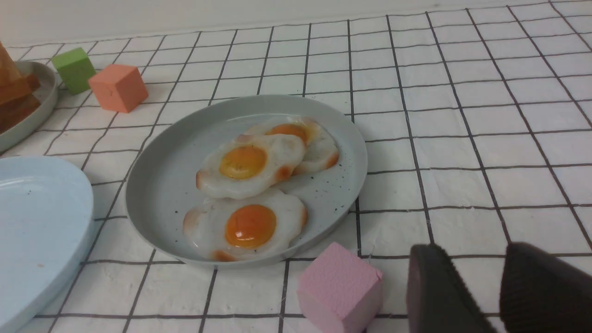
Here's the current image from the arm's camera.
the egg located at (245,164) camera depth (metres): 0.325
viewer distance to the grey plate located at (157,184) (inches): 13.5
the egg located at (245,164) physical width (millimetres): 88
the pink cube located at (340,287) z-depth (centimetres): 22.2
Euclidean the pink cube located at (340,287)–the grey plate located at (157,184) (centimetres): 19.1
